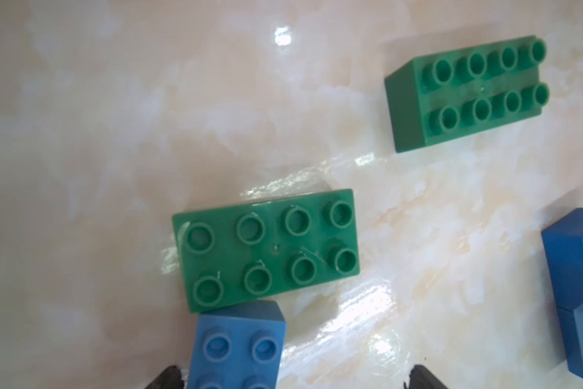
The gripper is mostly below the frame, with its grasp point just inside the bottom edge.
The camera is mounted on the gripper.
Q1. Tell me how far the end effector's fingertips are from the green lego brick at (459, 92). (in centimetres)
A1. 12.1 cm

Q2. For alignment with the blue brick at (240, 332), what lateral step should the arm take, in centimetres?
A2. Left 1.8 cm

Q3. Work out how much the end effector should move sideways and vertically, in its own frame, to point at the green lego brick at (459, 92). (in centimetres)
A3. Right 6.5 cm, up 8.5 cm

